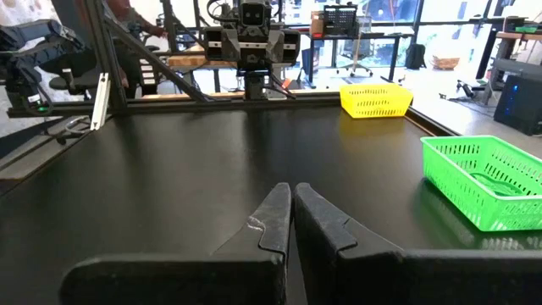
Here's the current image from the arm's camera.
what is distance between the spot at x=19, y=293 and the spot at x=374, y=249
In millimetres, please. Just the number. 333
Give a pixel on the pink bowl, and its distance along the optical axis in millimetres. No pink bowl in this image
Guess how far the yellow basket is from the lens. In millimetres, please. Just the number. 655
